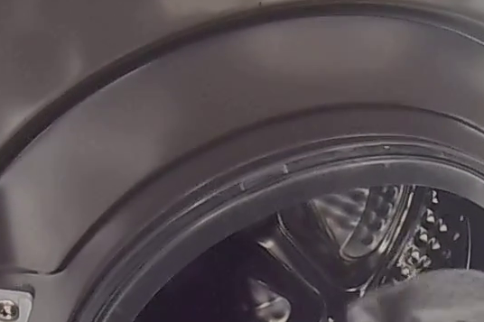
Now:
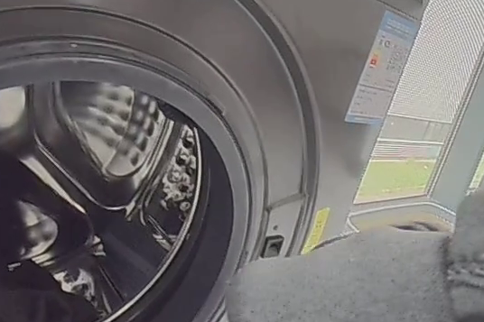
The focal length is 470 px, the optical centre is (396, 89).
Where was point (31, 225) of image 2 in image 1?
[261, 303]
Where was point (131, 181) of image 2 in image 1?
[367, 263]
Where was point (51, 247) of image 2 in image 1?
out of view
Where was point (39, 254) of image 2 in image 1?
out of view
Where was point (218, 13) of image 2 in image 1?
out of view
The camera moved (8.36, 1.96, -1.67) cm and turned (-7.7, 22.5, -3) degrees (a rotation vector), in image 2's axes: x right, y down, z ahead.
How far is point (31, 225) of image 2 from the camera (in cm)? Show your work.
Match in image 1: (261, 303)
Lens distortion: too large to triangulate
Depth by eye ≈ 49.8 cm
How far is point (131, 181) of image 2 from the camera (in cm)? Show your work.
Match in image 1: (367, 263)
Lens distortion: too large to triangulate
Depth by eye ≈ 60.5 cm
